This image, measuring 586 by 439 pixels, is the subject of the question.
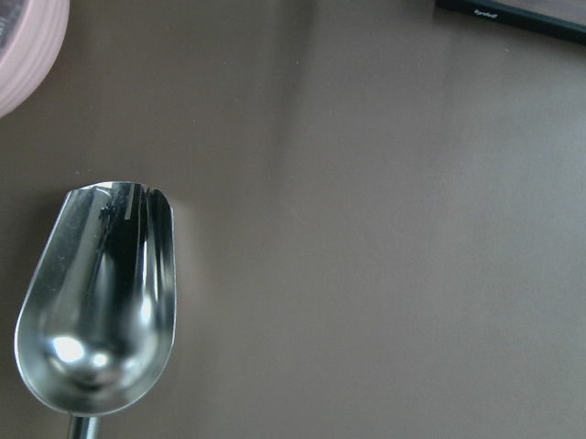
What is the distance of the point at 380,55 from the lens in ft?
0.973

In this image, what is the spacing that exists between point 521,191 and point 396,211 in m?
0.091

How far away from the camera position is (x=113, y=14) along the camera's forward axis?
0.291 meters

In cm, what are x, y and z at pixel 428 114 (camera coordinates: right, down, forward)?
(9.5, -7.3, 29.9)

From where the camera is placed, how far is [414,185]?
30.1 cm

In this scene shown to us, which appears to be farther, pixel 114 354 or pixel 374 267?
pixel 374 267

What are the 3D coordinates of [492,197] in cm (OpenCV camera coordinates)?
(14.2, -1.5, 30.3)

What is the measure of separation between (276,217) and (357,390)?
0.458 feet

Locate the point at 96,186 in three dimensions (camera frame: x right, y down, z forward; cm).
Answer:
(-13.1, -2.1, 28.0)

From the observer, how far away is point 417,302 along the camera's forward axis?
1.002 feet

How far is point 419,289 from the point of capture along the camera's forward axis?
1.001 feet

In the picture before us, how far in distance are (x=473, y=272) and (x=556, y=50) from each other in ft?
0.551

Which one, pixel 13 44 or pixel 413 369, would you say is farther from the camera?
pixel 413 369

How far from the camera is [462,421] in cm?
31.0

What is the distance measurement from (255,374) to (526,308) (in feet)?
0.664

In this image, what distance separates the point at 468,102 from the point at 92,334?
0.297 m

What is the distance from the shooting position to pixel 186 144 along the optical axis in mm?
296

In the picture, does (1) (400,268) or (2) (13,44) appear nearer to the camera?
(2) (13,44)

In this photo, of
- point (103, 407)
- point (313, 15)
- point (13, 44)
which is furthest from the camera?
point (313, 15)

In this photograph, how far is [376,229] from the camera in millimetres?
302

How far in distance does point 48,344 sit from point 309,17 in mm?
274

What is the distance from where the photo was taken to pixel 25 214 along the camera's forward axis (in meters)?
0.295

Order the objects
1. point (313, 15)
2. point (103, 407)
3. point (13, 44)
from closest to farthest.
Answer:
point (13, 44) → point (103, 407) → point (313, 15)
